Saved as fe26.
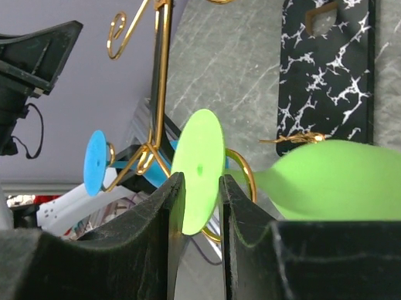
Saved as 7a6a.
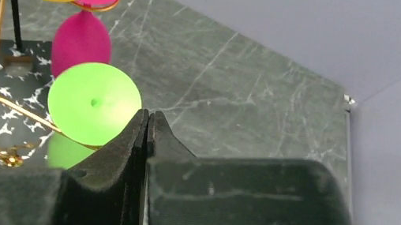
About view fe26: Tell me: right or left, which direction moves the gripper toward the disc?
Left.

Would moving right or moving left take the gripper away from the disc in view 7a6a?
Right.

